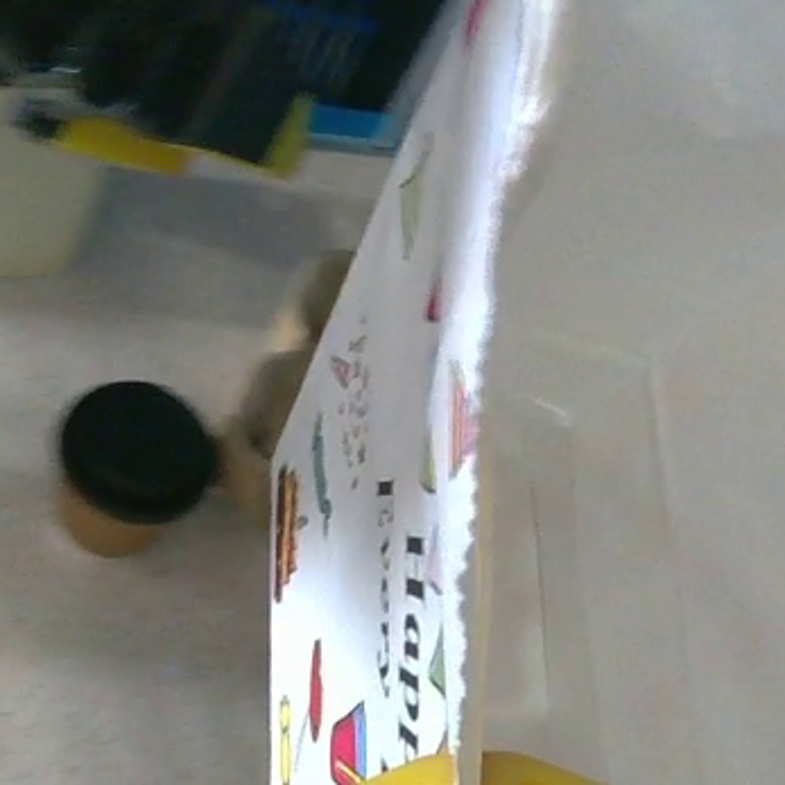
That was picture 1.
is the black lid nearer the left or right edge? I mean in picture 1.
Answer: left
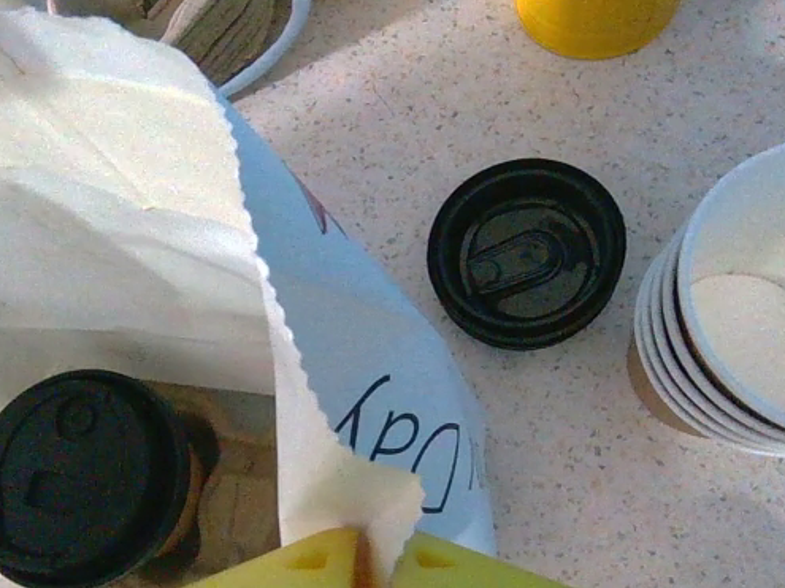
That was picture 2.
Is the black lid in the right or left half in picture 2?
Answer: right
